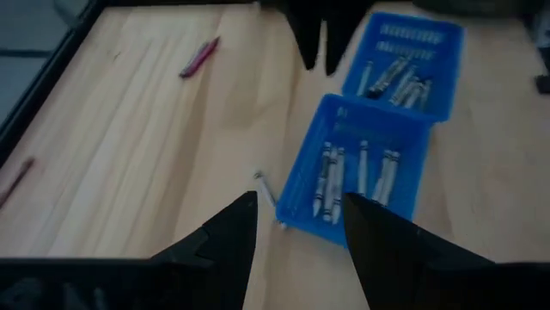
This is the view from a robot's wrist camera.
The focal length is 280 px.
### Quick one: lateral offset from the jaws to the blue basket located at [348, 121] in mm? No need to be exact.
74 right

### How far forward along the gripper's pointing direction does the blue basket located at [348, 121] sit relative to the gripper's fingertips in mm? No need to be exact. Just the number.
229

